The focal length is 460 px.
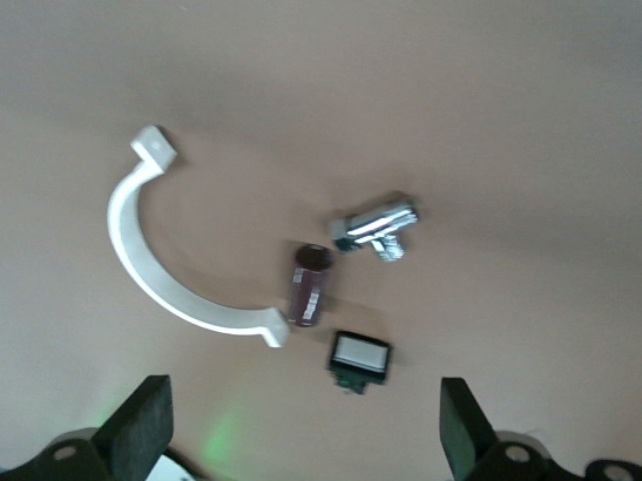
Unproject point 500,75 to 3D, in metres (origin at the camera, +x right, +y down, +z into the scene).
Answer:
(0.099, -0.091, 0.244)

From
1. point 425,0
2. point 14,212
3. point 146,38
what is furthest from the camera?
point 14,212

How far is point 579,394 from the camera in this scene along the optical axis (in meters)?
0.37

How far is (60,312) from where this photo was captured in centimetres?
46.9

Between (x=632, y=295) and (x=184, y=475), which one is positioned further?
(x=184, y=475)

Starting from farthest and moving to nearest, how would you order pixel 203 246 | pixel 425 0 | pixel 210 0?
1. pixel 203 246
2. pixel 210 0
3. pixel 425 0

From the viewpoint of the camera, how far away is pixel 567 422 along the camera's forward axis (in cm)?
39.4

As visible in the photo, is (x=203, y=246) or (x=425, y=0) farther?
(x=203, y=246)

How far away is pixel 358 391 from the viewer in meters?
0.41

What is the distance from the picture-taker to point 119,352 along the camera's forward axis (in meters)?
0.49

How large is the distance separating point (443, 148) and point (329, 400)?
0.29 metres

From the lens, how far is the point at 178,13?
0.27 meters

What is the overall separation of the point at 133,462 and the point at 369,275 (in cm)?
24.1

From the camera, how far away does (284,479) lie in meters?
0.56

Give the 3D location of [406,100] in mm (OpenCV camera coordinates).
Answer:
(51, -83, 264)

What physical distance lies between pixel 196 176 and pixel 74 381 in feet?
1.19

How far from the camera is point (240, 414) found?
1.650 feet

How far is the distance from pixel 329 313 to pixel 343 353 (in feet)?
0.11

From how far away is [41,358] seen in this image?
53.0 centimetres

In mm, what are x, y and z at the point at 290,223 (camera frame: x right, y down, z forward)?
(-22, -13, 336)

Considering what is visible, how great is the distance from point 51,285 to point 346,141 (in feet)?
1.10

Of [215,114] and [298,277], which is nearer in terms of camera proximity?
[215,114]

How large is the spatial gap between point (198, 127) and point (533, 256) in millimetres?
243
